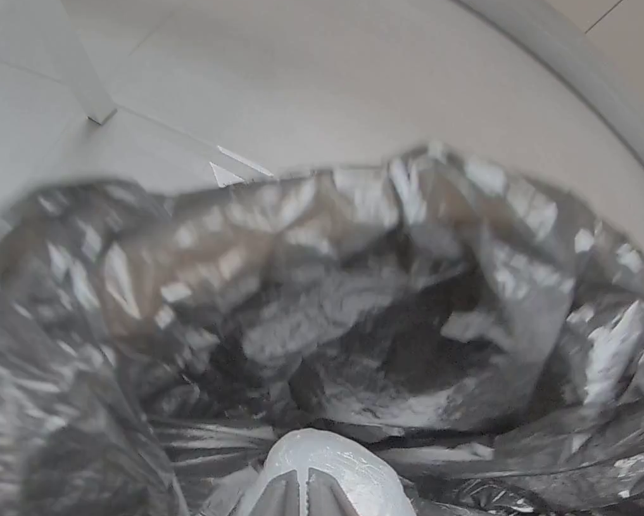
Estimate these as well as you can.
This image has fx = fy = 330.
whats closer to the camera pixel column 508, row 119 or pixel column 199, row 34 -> Pixel column 199, row 34.
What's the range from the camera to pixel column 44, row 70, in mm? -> Around 301mm.
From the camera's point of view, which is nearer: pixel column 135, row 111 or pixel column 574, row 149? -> Pixel column 135, row 111.
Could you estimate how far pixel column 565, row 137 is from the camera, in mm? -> Around 433mm.
